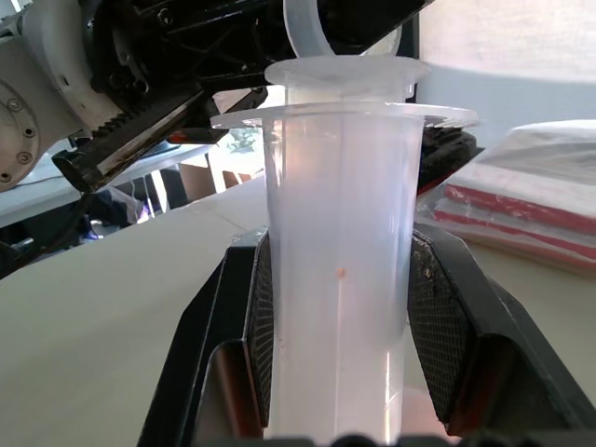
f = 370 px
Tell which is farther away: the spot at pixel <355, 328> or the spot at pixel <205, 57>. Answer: spot at pixel <205, 57>
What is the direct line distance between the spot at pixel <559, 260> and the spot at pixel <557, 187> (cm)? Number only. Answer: 7.1
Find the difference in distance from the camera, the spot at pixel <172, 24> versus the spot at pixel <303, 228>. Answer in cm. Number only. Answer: 3.6
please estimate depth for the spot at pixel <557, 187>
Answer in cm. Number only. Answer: 35.1
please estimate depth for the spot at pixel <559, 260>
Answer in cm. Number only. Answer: 33.5
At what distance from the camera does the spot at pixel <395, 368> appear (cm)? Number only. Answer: 9.3
